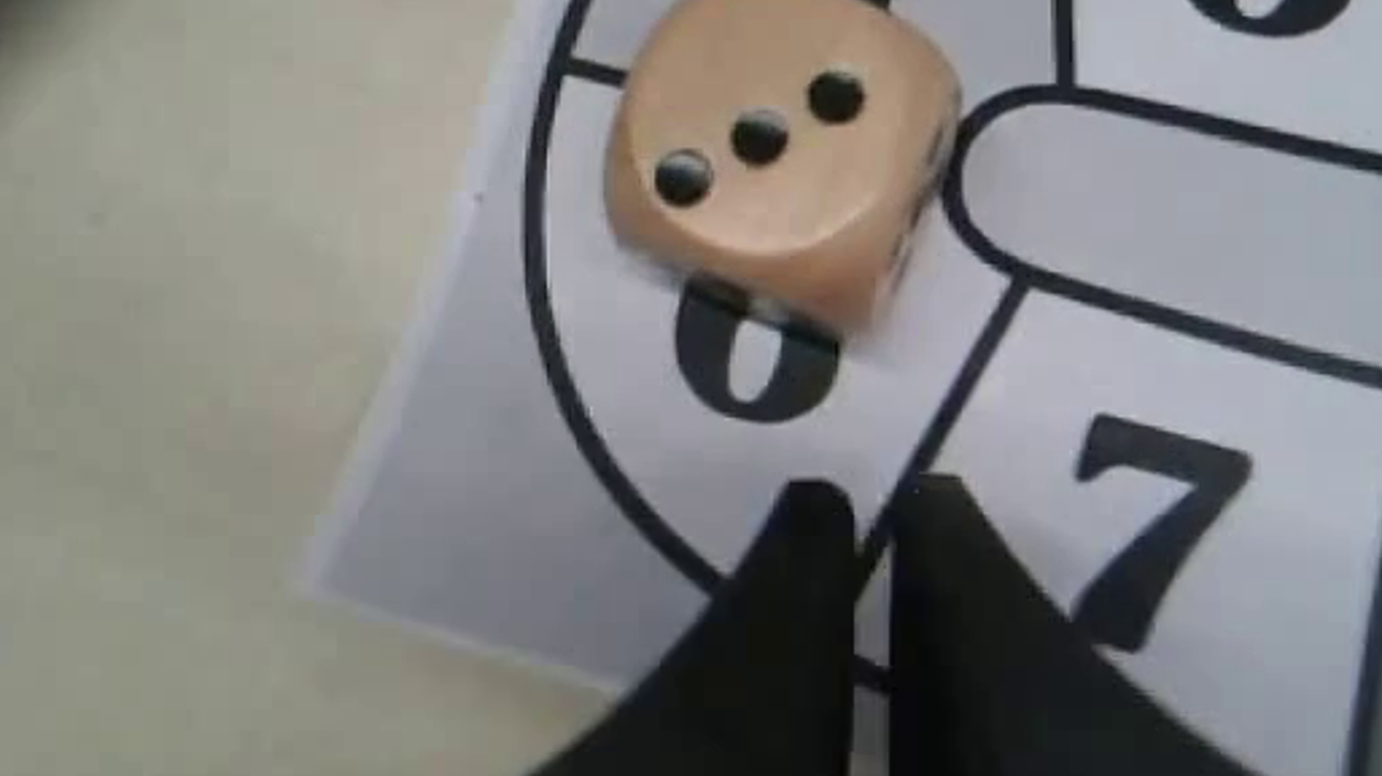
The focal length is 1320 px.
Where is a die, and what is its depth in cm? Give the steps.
Pixel: (777, 173)
Edge pixels: (628, 73), (924, 201)
Size in pixels = √((924 − 628)² + (201 − 73)²) = 322 px
Real size ≈ 3.1 cm
Depth = focal length × real size / size in pixels = 1320 × 3.1 / 322 = 12.7 cm
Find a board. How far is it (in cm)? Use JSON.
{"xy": [1240, 251], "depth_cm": 14.6}
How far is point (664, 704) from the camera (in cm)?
7.8
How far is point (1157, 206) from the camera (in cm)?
14.8
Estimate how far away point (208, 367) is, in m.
0.155
